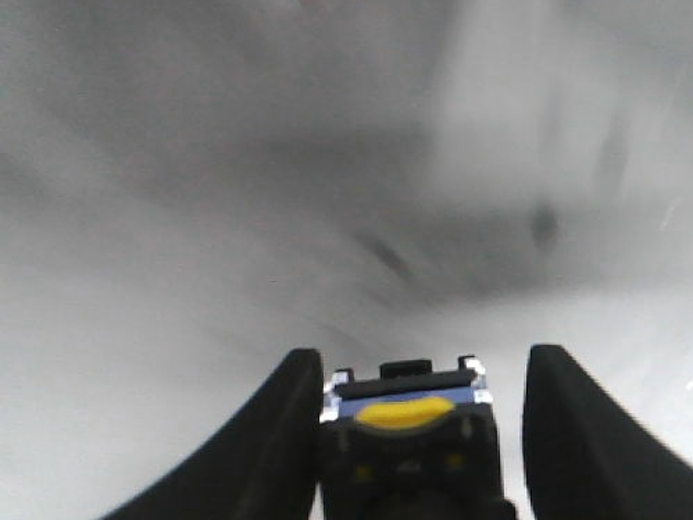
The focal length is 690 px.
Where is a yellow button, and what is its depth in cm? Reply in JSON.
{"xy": [411, 413], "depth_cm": 10.5}
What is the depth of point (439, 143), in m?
0.20
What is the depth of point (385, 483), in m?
0.10
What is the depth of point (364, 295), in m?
0.20
